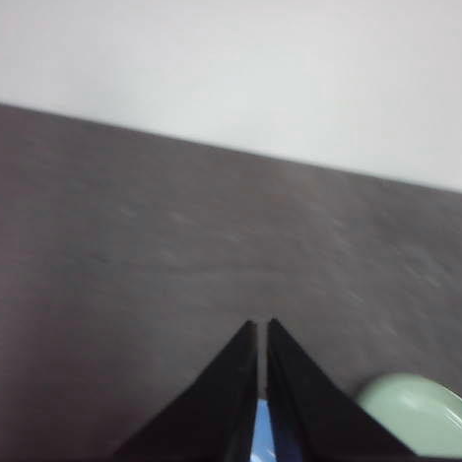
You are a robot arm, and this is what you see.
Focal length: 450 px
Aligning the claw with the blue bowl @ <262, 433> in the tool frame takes 0.1 centimeters to the left and 25.2 centimeters down.
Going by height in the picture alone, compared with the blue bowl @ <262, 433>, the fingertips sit higher.
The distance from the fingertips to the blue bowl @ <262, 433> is 33.1 centimeters.
